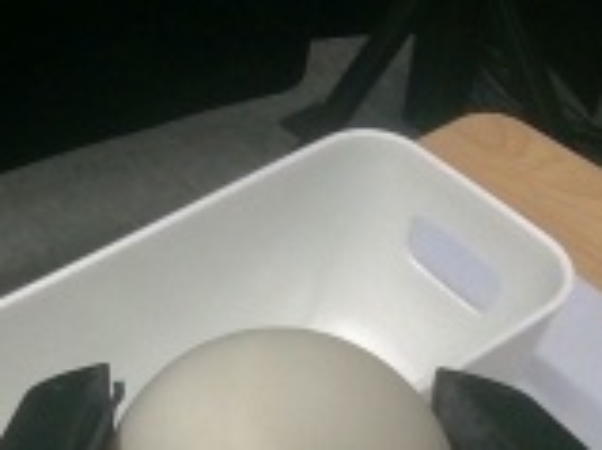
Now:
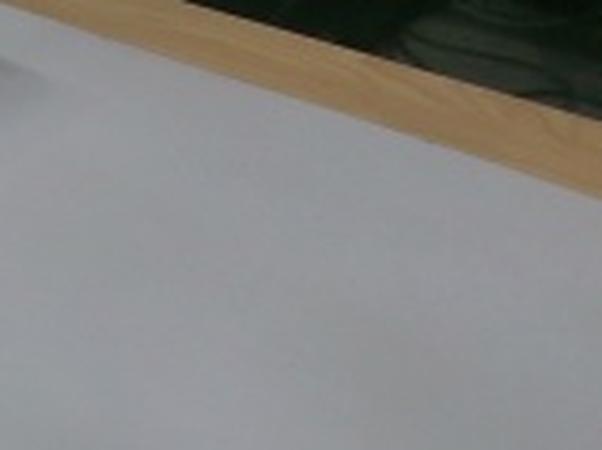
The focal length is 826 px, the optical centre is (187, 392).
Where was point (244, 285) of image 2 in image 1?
out of view
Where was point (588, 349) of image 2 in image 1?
out of view
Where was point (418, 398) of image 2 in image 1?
out of view
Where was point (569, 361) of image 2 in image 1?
out of view
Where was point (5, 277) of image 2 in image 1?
out of view
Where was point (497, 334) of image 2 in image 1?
out of view
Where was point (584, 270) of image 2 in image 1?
out of view
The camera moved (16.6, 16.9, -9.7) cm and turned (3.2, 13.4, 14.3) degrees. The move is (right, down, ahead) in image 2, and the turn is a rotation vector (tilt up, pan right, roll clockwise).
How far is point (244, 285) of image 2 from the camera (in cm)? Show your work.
Match in image 1: out of view, so can't triangulate
Estimated depth ≈ 32.5 cm
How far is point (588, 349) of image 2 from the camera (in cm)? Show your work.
Match in image 1: out of view, so can't triangulate
Estimated depth ≈ 29.5 cm
